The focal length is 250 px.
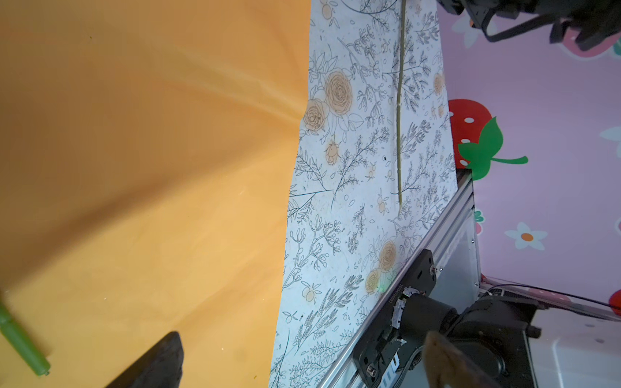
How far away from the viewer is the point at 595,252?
420 millimetres

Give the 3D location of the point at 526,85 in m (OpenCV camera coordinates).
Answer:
(0.324, -0.151, 0.382)

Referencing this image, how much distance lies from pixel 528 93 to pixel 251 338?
0.49 metres

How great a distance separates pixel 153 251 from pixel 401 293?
0.31m

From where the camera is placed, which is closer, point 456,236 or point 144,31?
point 144,31

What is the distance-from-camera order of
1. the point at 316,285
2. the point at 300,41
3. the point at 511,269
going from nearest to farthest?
the point at 300,41
the point at 316,285
the point at 511,269

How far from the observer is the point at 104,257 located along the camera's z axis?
0.436 feet

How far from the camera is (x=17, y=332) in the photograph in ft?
0.36

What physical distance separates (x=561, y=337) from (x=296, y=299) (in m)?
0.23

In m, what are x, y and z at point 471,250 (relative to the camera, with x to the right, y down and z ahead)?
(0.339, 0.112, 0.522)

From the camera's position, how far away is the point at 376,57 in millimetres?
281

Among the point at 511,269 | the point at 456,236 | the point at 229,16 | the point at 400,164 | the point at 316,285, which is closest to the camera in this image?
the point at 229,16

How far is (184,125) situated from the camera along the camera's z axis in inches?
6.07

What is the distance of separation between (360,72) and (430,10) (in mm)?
181

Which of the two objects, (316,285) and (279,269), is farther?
(316,285)

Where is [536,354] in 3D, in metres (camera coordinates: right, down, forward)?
(0.206, 0.137, 0.223)

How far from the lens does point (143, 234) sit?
5.66 inches

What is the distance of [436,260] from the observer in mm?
417

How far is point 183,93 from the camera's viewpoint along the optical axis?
15.3 centimetres

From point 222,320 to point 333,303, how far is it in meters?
0.13

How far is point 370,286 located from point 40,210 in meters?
0.30

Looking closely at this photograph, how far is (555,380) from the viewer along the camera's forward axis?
21.7 cm

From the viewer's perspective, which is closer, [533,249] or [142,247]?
[142,247]
